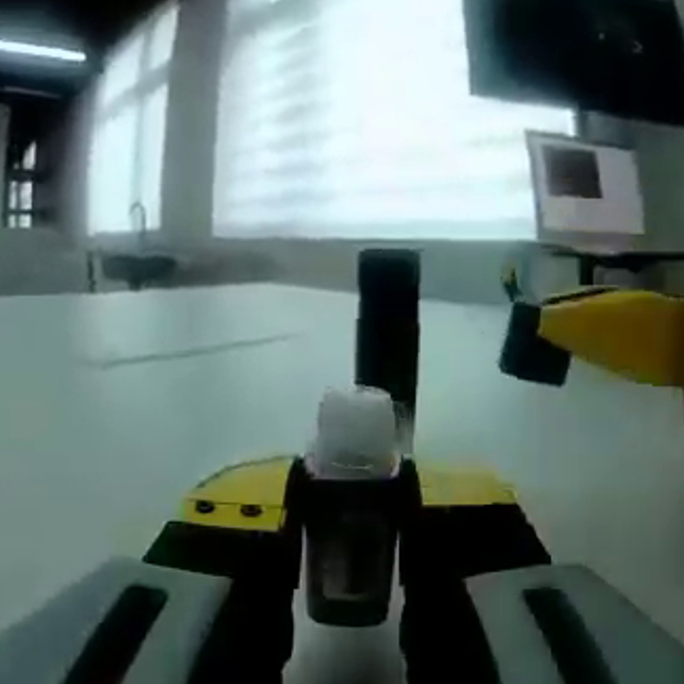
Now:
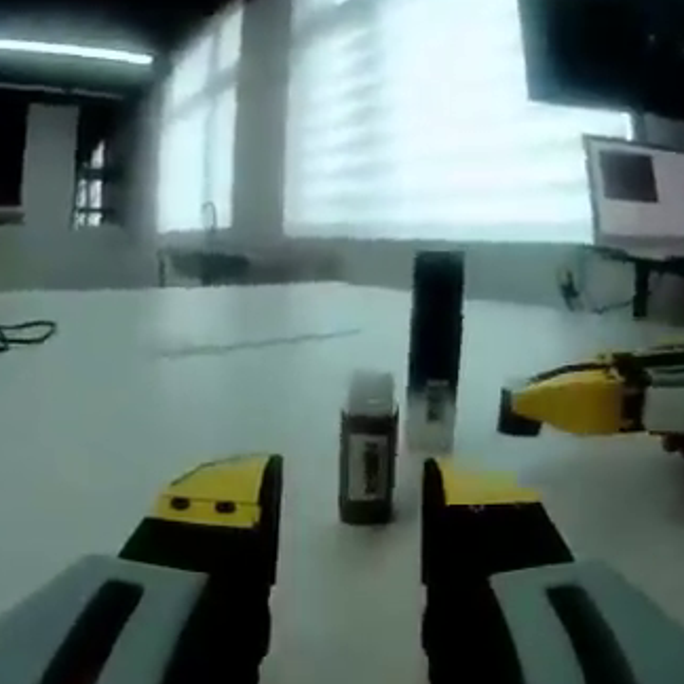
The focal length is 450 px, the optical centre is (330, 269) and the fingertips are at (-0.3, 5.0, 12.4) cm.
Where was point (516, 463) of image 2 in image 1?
[488, 466]
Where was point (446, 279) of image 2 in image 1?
[403, 278]
